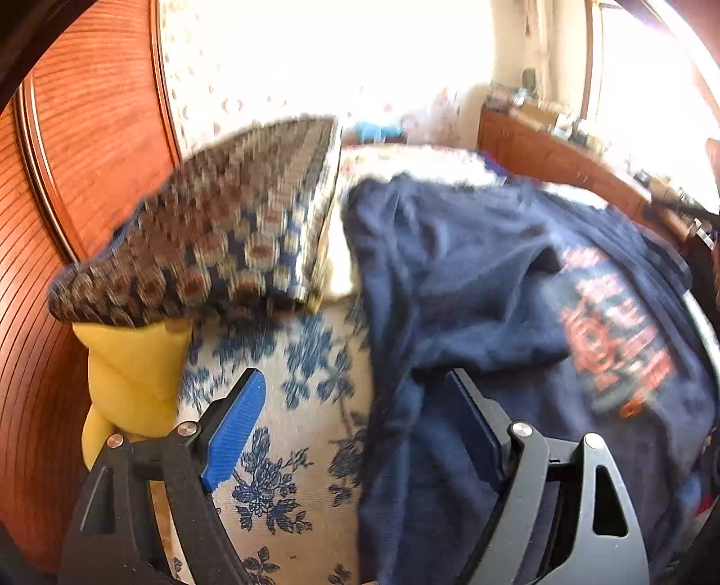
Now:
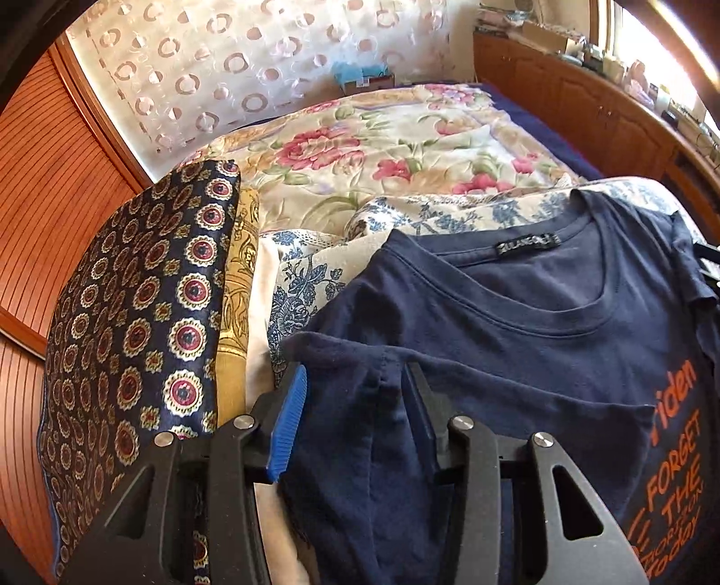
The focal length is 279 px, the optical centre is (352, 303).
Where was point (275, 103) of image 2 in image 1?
hidden
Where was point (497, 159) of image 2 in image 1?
hidden
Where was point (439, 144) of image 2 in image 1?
hidden
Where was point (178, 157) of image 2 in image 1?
hidden
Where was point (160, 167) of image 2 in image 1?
hidden
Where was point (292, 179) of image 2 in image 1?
hidden
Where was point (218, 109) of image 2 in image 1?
hidden
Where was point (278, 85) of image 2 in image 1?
hidden
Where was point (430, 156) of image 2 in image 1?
hidden
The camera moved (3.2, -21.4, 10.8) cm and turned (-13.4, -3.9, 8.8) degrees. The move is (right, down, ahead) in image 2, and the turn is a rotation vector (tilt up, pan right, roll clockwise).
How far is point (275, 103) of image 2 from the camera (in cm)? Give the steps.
In image 1: hidden, so can't triangulate
Depth by eye ≈ 134.3 cm
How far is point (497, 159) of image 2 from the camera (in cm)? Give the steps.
In image 1: hidden, so can't triangulate
Depth by eye ≈ 59.2 cm
